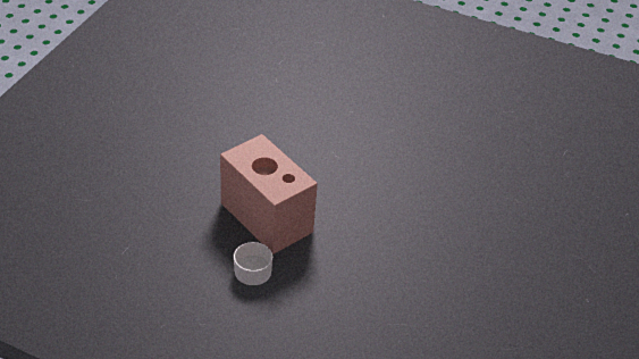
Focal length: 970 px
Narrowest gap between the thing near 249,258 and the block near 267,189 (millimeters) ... 12
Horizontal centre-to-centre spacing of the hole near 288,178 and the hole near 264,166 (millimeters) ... 30
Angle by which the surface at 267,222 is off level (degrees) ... 90
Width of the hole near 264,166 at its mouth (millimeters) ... 27
